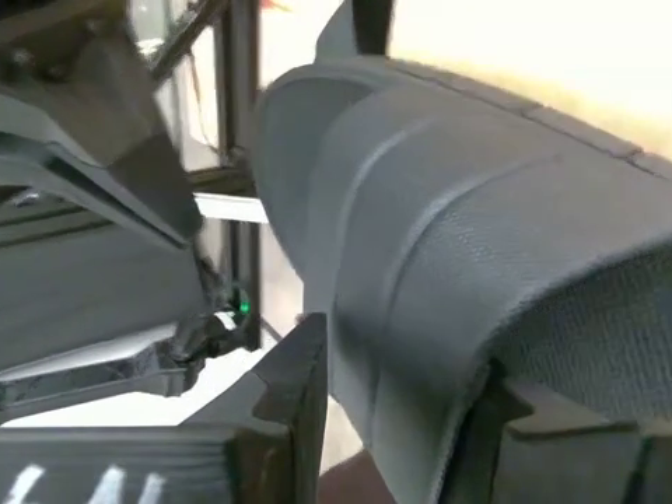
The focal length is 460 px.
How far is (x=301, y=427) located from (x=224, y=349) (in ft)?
2.059

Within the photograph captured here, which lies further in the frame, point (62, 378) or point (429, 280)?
point (62, 378)

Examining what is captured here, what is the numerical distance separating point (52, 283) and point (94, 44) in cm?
304.6

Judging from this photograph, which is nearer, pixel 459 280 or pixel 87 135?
pixel 459 280

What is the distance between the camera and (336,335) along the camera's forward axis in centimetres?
10.8

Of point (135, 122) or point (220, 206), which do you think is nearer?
point (135, 122)

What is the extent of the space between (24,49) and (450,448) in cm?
13.0

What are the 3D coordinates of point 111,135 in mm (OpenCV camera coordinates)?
(-58, -30, 115)

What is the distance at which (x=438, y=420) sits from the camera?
3.12 inches

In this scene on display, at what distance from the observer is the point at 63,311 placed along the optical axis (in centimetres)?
268.6

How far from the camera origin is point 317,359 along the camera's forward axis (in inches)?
3.15

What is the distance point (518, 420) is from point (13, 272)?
124.77 inches

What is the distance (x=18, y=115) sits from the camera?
0.115 metres

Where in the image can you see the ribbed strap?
[388,266]

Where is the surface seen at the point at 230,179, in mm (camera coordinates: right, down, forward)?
(-126, -86, 538)

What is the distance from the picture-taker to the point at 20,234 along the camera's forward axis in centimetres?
40.5

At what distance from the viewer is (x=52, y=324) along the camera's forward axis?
2.658m

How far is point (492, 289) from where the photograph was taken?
7.3cm
